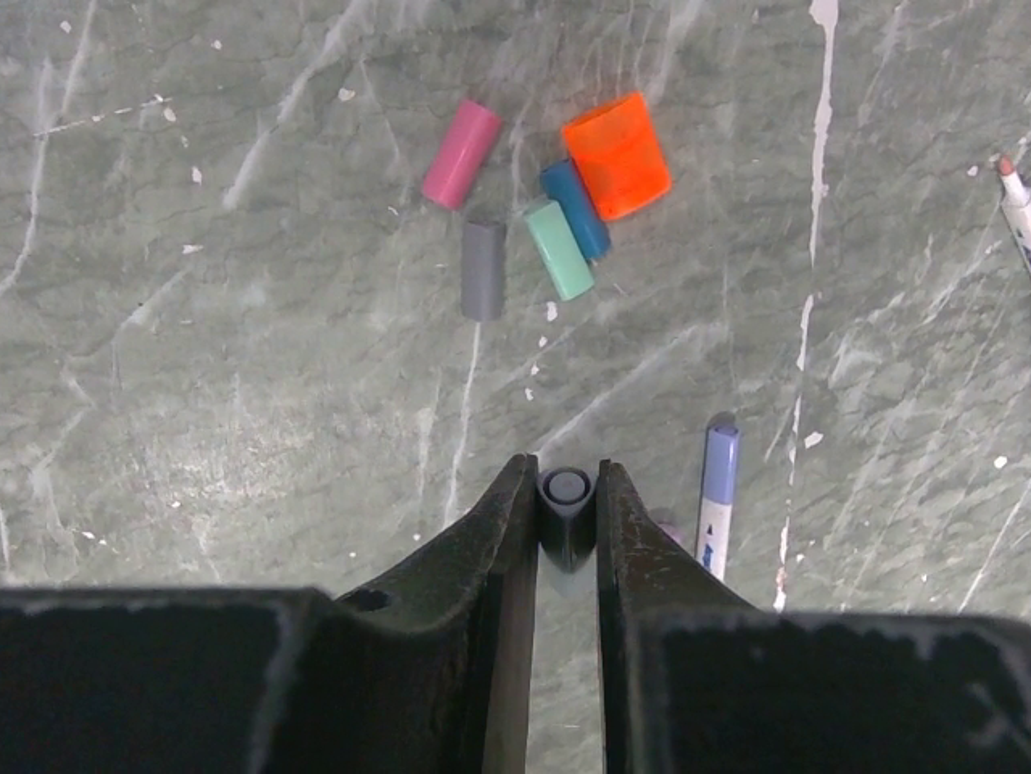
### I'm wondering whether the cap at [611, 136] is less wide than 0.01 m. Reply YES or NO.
NO.

